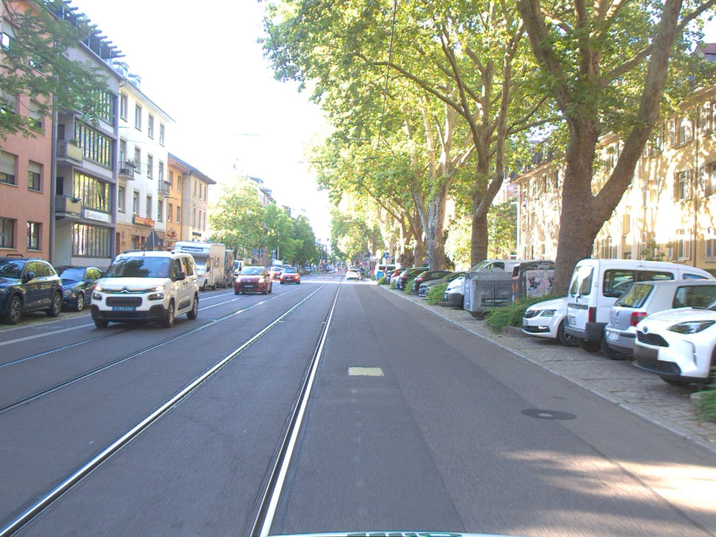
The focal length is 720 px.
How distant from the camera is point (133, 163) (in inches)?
2021

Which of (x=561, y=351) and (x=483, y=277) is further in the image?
(x=483, y=277)

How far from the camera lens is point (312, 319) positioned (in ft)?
68.1

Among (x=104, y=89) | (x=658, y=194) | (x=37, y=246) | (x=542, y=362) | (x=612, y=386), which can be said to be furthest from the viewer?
(x=658, y=194)

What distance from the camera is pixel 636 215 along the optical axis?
43562mm

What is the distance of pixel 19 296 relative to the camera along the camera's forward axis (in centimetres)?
1893

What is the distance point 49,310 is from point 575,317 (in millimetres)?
14998

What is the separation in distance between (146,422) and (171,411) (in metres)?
0.38

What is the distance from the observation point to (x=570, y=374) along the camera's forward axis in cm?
1124

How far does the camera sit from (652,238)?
42.1 m

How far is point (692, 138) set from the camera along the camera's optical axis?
36883 mm

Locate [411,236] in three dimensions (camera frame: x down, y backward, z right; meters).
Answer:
(-3.05, -71.76, 5.31)

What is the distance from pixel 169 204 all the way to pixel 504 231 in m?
34.5

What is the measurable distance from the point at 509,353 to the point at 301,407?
7.07 meters

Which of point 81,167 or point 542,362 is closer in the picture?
point 542,362

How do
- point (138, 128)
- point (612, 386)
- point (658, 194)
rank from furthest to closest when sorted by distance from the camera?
point (138, 128)
point (658, 194)
point (612, 386)

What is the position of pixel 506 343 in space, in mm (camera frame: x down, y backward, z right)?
(1562, -15766, 3240)

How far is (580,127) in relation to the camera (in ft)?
58.8

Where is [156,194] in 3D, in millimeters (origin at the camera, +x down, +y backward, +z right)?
(-5854, -60232, -16702)

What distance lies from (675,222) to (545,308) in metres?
26.8

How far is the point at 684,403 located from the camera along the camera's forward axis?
8.70 m

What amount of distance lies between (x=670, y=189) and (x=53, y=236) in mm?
33317

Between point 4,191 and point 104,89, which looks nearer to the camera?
point 104,89
